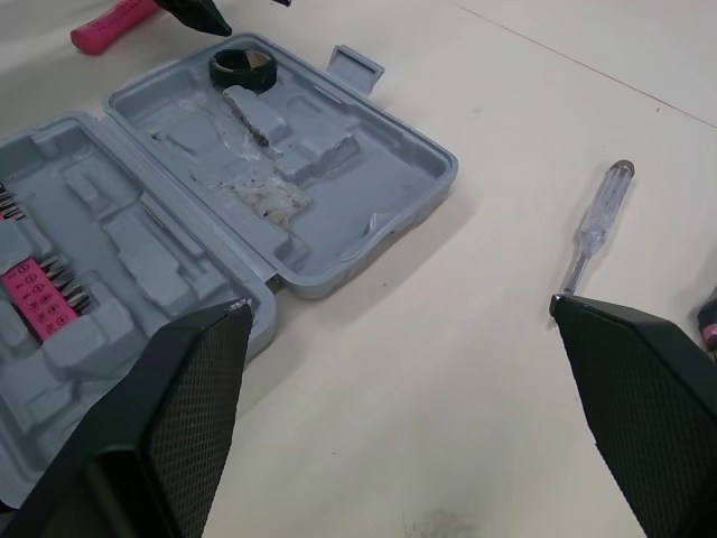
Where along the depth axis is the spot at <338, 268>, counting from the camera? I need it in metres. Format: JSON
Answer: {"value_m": 0.205}
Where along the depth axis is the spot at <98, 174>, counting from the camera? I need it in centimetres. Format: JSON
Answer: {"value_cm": 25.5}
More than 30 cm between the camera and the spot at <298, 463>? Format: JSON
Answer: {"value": false}
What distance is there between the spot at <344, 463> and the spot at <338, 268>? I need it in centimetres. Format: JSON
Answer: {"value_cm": 8.4}
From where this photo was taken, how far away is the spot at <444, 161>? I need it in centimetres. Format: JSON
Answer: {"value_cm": 24.8}
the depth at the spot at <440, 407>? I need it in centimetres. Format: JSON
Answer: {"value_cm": 19.4}
